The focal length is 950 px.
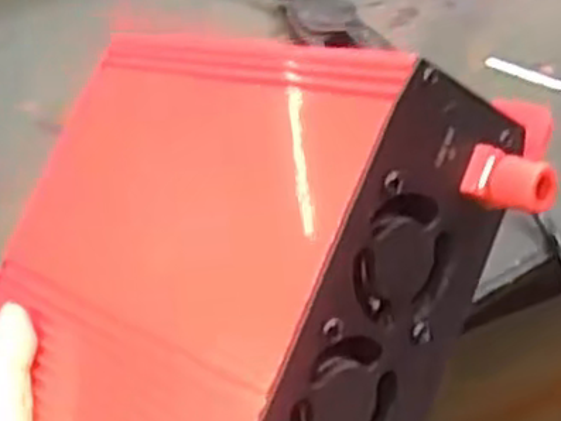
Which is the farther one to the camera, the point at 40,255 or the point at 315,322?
the point at 40,255

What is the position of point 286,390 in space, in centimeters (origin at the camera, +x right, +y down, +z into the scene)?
(0.2, 4.5, 24.3)

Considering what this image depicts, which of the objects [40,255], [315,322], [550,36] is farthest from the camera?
[550,36]

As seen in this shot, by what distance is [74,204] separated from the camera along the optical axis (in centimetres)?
36.2

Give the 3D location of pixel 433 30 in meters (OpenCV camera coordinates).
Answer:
(0.106, -0.125, 0.652)

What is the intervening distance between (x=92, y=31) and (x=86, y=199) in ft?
1.00

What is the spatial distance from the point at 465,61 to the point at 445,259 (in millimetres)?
382

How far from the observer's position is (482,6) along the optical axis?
671 mm

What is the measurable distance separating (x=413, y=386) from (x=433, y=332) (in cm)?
1.6

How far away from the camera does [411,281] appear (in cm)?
26.6

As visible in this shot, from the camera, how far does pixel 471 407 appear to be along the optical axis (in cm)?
109.9

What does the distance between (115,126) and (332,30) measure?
282 millimetres

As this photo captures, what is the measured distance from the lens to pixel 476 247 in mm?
279

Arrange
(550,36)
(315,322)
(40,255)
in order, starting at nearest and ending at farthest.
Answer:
(315,322), (40,255), (550,36)

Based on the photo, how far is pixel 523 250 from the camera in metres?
0.53

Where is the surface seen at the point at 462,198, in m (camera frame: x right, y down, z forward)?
(0.052, -0.003, 0.271)

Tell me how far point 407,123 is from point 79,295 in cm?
14.6

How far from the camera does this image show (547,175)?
0.26m

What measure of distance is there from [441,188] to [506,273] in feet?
0.90

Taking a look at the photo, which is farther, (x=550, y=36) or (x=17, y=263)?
(x=550, y=36)

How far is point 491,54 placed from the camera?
2.093 ft

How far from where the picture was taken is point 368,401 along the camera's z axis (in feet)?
0.86
